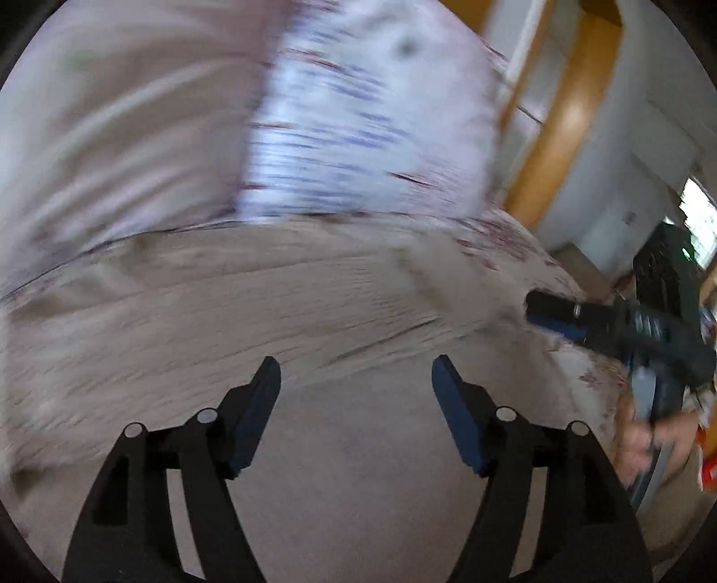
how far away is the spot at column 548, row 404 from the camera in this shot Around 20.3 cm
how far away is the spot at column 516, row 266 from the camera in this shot Around 37.2 cm
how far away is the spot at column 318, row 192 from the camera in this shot Around 26.8 cm
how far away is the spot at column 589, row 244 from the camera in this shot Around 238.5 cm
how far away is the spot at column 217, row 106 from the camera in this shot Around 18.6 cm
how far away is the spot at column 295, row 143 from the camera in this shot Around 23.6 cm
